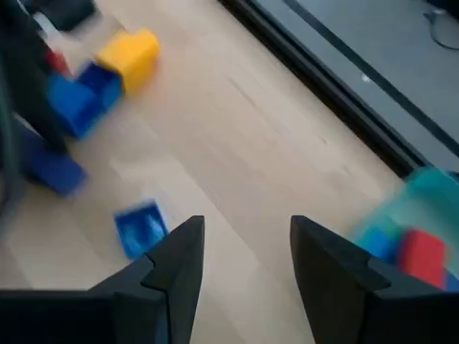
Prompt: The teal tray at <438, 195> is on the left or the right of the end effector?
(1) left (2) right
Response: (2)

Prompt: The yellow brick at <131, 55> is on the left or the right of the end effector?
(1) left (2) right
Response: (1)

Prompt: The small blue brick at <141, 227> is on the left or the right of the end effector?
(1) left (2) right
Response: (1)

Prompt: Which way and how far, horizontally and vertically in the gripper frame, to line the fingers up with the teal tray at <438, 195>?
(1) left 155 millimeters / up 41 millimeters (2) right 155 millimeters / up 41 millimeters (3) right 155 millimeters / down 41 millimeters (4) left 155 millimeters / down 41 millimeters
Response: (3)

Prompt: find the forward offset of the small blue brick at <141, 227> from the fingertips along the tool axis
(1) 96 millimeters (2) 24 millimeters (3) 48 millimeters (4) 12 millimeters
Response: (1)

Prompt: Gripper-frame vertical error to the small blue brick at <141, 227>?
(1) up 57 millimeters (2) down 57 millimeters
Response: (2)

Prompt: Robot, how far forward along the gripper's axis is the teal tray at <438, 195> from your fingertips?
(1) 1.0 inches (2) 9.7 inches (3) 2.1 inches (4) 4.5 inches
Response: (4)

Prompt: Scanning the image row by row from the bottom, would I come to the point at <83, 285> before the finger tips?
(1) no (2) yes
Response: (2)

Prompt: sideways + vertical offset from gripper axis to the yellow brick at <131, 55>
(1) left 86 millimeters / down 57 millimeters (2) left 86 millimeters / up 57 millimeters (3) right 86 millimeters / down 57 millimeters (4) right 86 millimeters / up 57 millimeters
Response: (2)

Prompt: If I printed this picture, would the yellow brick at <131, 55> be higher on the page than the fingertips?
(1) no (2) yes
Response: (2)

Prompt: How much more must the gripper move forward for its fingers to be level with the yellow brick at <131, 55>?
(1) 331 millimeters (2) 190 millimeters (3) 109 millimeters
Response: (2)

